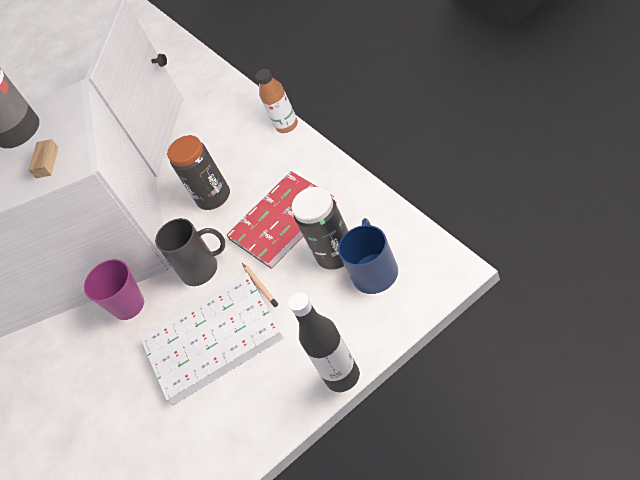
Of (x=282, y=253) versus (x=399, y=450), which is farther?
(x=399, y=450)

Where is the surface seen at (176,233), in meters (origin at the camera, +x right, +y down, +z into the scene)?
(-0.265, -0.012, 1.687)

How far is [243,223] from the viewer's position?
68.23 inches

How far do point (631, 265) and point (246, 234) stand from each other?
129.4 centimetres

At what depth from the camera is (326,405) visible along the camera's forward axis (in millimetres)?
1473

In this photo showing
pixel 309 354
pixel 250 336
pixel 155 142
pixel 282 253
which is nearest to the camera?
pixel 309 354

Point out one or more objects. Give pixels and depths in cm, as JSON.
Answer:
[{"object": "mug", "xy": [191, 256], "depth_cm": 164.0}, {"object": "book", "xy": [271, 223], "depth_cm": 171.2}]

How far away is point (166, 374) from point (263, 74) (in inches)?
23.93

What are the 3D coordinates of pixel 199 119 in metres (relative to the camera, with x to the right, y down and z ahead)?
(-0.260, -0.260, 1.976)

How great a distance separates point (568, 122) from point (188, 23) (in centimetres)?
170.1

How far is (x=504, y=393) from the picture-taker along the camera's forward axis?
95.31 inches

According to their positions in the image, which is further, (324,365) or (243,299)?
(243,299)

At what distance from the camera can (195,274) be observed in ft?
5.49

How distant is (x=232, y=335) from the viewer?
1.58m

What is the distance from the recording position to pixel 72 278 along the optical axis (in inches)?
66.89

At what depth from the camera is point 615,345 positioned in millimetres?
2407

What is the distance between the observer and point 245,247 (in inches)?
66.78

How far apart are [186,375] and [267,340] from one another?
0.15 meters
